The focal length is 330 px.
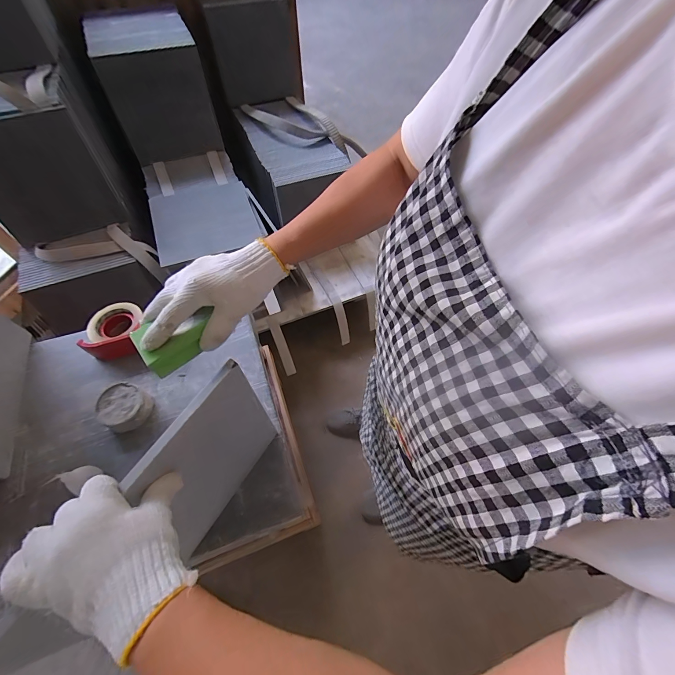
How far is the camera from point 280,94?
156.7 cm

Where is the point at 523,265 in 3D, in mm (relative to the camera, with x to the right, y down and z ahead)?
(93, -36, 164)

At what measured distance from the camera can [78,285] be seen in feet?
3.180

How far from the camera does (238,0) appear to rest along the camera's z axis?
121.2 cm

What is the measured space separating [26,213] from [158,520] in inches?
41.72

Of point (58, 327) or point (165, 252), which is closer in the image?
point (165, 252)

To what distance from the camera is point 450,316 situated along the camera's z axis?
17.3cm

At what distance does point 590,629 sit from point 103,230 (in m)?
1.280

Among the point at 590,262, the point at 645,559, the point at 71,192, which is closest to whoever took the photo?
the point at 645,559

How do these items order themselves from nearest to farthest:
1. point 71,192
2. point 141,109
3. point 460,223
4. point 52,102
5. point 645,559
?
point 645,559 → point 460,223 → point 52,102 → point 71,192 → point 141,109

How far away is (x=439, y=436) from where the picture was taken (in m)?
0.179

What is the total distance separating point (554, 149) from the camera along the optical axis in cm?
15.4

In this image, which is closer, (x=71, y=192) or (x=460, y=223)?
(x=460, y=223)

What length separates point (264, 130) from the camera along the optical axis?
1.287m

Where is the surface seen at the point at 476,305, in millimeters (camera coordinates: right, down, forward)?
(70, -16, 163)

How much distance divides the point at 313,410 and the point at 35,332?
917 mm

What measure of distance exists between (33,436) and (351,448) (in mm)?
874

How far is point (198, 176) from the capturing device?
3.971 ft

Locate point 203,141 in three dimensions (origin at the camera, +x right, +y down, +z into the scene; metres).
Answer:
(-0.570, -0.836, 1.388)

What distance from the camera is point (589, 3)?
0.151 m

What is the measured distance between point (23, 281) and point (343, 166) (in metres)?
1.094

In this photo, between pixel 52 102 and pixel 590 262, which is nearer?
pixel 590 262

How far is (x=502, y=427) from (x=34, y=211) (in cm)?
125.7
